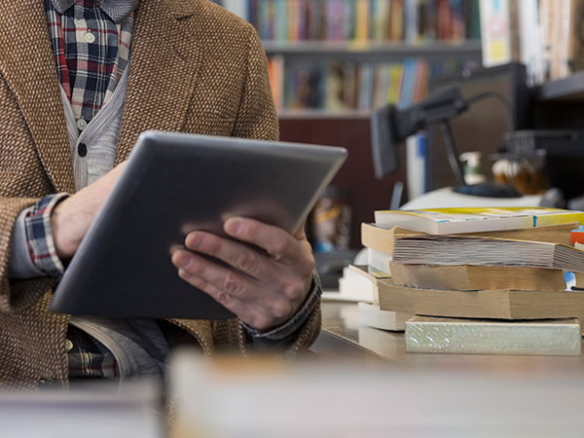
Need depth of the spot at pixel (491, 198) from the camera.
202.0 centimetres.
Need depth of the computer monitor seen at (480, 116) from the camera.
280.0 centimetres.
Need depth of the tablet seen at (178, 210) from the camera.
108.1 centimetres.
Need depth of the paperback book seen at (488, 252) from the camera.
127.1 centimetres.
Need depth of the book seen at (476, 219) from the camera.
128.1 centimetres.
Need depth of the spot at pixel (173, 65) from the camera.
142.1 centimetres.
